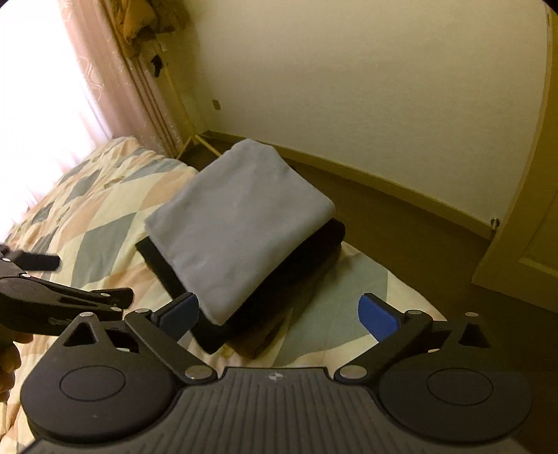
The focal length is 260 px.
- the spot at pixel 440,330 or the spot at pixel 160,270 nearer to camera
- The spot at pixel 440,330.
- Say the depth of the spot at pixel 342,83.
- Around 39.4 in.
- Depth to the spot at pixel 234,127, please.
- Around 72.3 in.
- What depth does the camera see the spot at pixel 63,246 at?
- Around 18.7 in.
